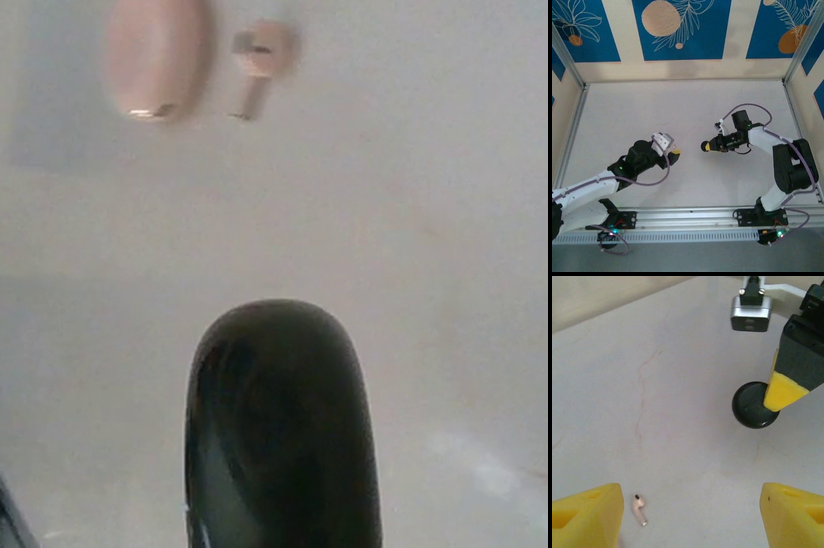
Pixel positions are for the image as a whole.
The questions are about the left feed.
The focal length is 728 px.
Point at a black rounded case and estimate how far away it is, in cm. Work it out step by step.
Pixel: (279, 497)
Opposite edges: (187, 516), (379, 500)
Apparent size = sqrt((379 - 187)^2 + (516 - 500)^2) = 193 px
True size ≈ 2.0 cm
Depth = focal length * true size / apparent size = 728 * 2.0 / 193 = 7.5 cm
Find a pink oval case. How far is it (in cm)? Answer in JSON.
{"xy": [155, 45], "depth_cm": 23.8}
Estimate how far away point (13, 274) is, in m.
0.40
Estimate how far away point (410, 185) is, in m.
0.18
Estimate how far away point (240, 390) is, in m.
0.07
